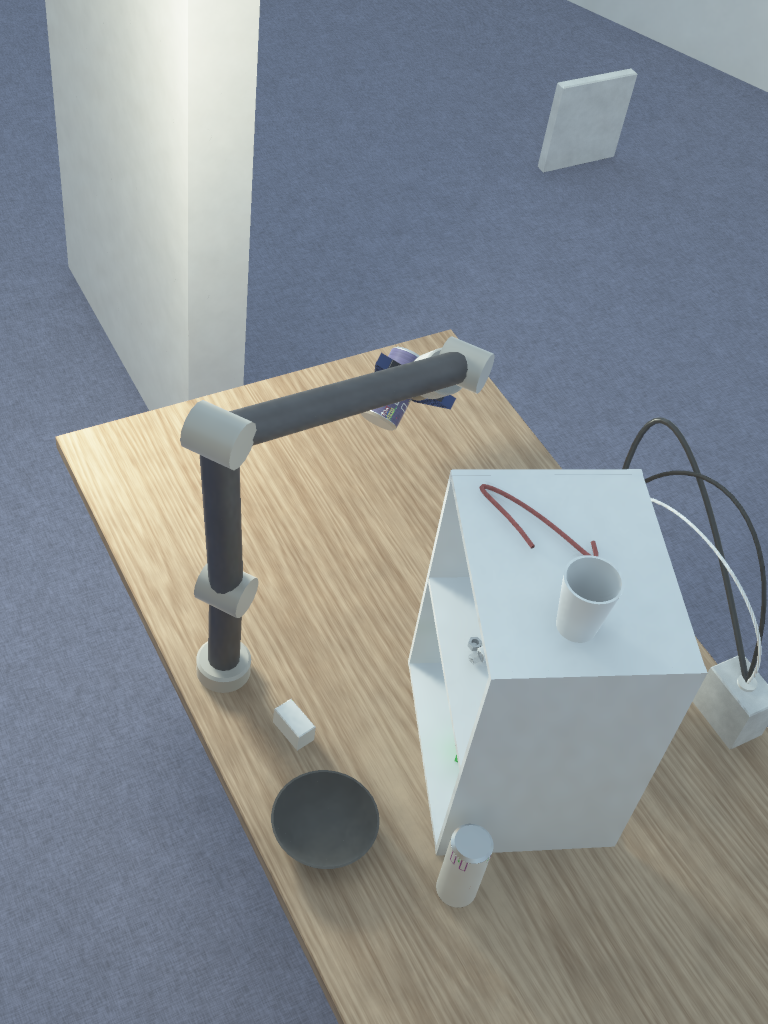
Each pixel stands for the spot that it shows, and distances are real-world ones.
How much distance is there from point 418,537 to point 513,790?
57.3 cm

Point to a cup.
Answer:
[591,586]

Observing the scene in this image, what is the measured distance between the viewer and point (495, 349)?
11.846ft

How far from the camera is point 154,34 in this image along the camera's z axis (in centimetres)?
243.4

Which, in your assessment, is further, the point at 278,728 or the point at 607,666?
the point at 278,728

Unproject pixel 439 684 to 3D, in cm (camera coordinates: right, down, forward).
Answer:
(8.1, 25.1, 187.2)

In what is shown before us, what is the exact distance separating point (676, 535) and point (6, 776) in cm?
168.9

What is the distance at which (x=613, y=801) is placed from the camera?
5.382ft

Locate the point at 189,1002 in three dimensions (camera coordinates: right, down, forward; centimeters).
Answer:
(-35.2, 88.8, 233.0)

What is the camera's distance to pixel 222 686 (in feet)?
5.953

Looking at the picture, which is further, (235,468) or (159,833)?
(159,833)

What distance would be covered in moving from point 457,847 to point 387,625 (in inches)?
17.78

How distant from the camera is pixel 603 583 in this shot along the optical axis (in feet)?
4.674

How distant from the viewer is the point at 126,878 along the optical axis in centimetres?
247.1

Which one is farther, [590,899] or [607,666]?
[590,899]

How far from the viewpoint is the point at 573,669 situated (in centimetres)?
141.3

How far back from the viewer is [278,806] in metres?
1.688

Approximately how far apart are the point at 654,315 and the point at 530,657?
2.568 metres
